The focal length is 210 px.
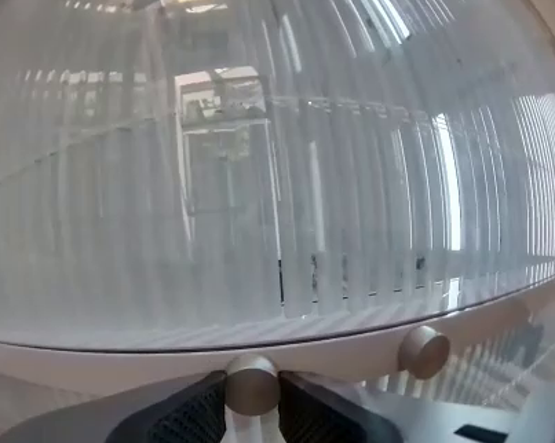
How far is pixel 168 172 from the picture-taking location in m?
0.135

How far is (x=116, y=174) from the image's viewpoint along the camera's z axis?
13.1 cm

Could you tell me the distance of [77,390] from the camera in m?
0.078

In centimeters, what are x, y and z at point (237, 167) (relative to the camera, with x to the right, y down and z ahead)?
(-2.5, -3.6, 13.5)

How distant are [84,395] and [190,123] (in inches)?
8.46

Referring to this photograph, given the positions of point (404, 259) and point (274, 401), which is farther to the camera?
point (404, 259)

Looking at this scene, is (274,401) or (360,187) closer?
(274,401)

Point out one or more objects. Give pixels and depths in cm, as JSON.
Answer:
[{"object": "knob", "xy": [252, 387], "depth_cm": 8.7}]

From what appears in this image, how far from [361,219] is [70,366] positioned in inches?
9.26

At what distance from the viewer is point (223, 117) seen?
0.446 feet

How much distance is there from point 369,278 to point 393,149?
9.8 cm

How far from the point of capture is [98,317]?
4.26 inches

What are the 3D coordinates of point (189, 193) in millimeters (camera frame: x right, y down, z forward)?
(-59, -21, 135)

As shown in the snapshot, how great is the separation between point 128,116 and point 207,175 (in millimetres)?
85

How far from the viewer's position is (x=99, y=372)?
8.5 cm

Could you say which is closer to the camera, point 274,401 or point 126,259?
point 274,401

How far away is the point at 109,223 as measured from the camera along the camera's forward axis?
118 millimetres

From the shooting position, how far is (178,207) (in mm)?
134
